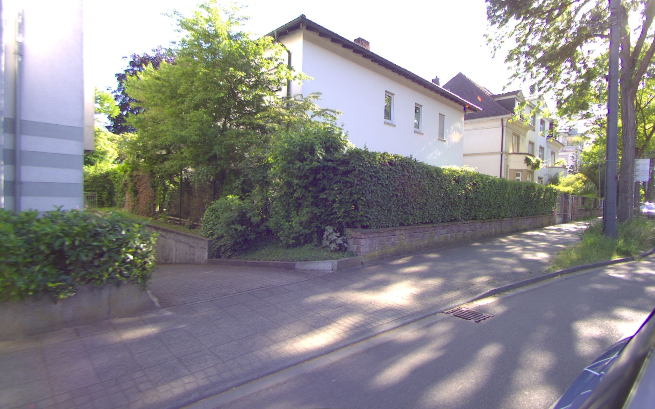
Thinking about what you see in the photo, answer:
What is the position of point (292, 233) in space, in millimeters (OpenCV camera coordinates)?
(-716, 745, 7823)

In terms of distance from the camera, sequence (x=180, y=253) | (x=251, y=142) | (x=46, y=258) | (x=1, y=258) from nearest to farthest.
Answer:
(x=1, y=258) < (x=46, y=258) < (x=251, y=142) < (x=180, y=253)

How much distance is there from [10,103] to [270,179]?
542 centimetres

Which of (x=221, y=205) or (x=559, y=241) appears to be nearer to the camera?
(x=221, y=205)

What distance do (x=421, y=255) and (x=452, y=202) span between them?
8.26 ft

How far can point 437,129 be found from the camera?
19230 millimetres

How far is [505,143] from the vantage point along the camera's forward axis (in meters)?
27.8

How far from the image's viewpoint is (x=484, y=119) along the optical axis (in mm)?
28884

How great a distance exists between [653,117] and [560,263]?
21879 millimetres

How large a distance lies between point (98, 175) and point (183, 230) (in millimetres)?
15241

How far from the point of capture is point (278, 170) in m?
8.31

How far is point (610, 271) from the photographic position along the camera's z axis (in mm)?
7549

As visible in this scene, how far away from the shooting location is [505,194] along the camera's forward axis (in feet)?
41.2

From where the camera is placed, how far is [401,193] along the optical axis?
768 centimetres

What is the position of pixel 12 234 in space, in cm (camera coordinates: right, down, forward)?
(-294, 31, 320)

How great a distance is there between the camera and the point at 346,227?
7264 millimetres

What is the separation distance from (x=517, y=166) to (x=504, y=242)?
67.7ft

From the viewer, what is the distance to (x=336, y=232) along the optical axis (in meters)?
7.99

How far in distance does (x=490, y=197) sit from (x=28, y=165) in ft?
41.3

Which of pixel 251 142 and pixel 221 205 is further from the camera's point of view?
pixel 251 142

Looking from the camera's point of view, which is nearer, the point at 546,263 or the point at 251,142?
the point at 546,263

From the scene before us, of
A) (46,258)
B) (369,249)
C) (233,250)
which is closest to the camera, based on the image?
(46,258)

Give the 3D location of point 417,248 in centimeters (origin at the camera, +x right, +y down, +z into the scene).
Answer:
(235, 115, 847)
